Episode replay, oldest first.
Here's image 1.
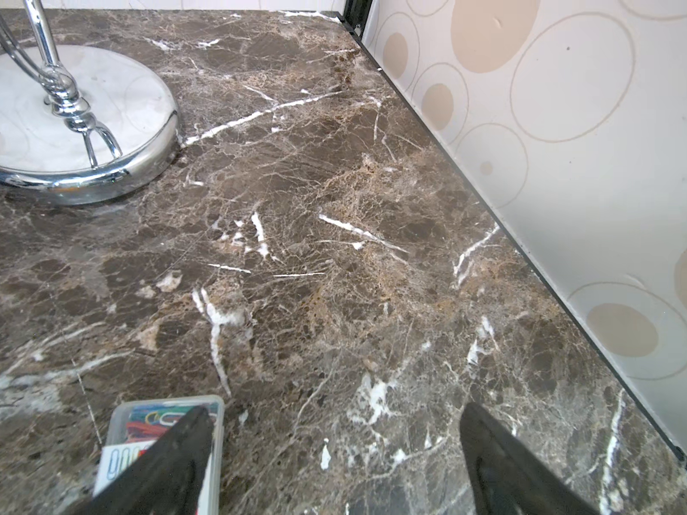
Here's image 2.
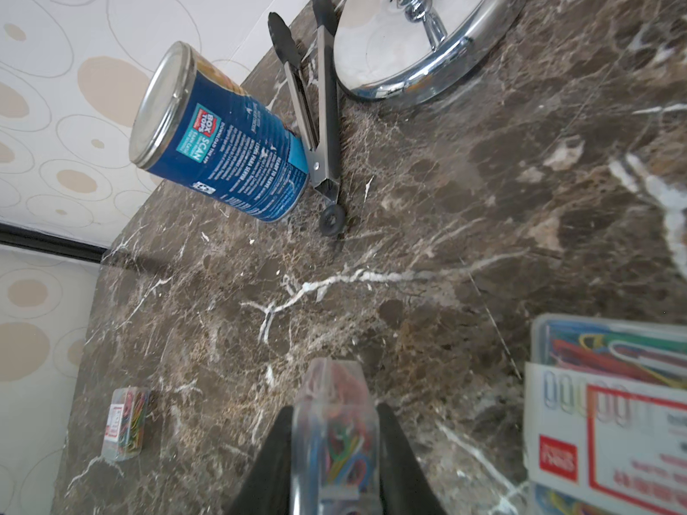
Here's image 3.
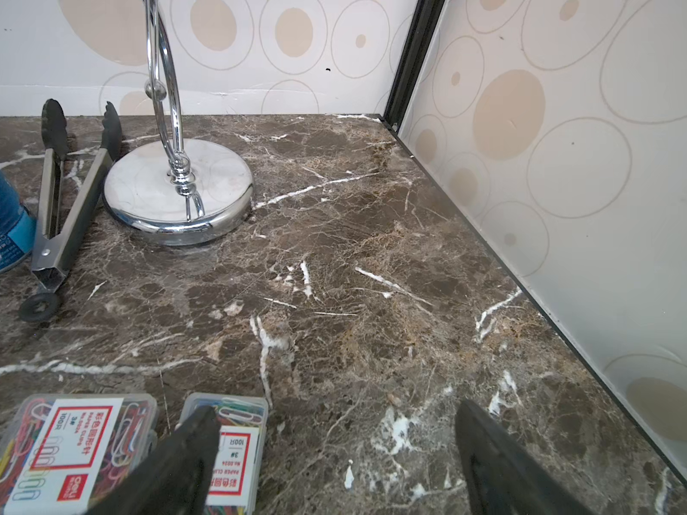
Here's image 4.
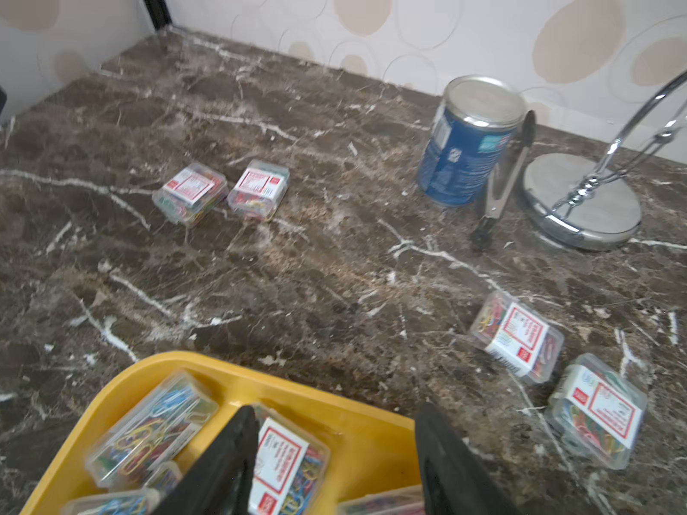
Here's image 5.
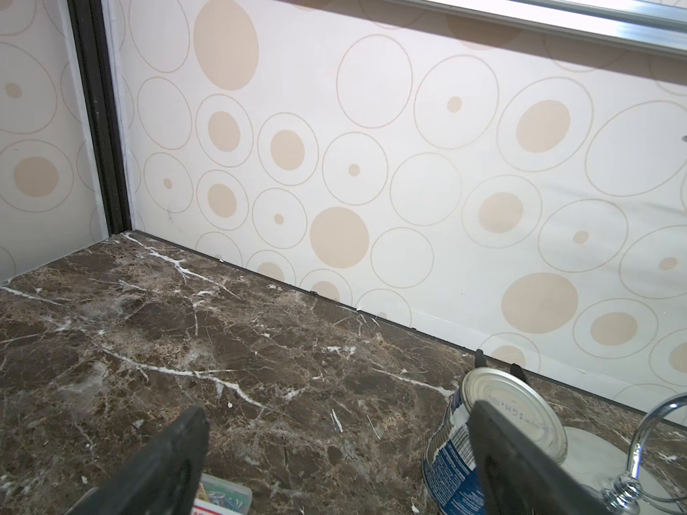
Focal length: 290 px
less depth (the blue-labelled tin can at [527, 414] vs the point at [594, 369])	The blue-labelled tin can at [527, 414]
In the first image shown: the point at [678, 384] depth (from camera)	293 mm
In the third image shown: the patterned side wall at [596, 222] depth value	329 mm
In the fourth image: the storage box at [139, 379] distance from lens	192 mm
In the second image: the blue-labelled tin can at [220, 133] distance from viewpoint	189 mm
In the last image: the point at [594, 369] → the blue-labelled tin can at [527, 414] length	347 mm
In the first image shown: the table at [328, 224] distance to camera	253 mm
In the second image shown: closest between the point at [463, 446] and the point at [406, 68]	The point at [463, 446]
